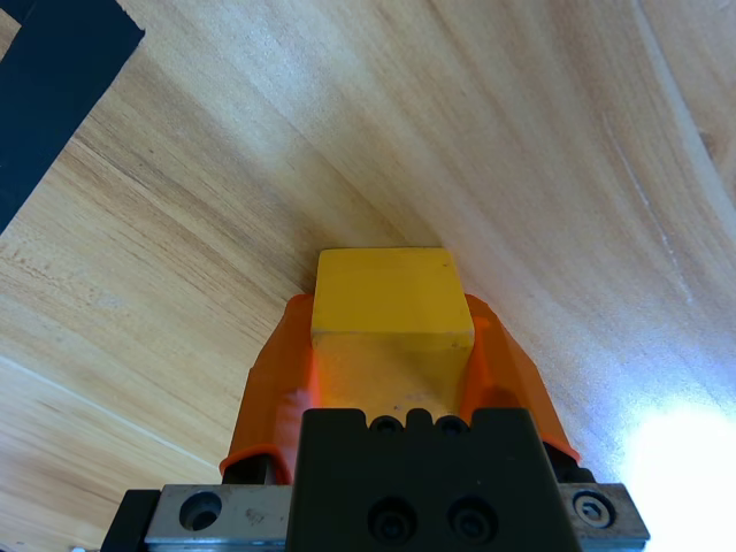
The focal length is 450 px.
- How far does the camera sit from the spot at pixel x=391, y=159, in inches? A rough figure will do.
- The camera is 5 in from the spot at pixel x=391, y=159.
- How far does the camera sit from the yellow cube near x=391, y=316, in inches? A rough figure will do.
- The camera is 5 in from the yellow cube near x=391, y=316.
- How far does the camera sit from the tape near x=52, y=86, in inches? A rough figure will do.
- The camera is 4 in from the tape near x=52, y=86.
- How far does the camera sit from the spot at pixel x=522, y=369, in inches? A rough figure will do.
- The camera is 4 in from the spot at pixel x=522, y=369.
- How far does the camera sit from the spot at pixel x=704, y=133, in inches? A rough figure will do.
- The camera is 5 in from the spot at pixel x=704, y=133.
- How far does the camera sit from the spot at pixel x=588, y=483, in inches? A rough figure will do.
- The camera is 3 in from the spot at pixel x=588, y=483.
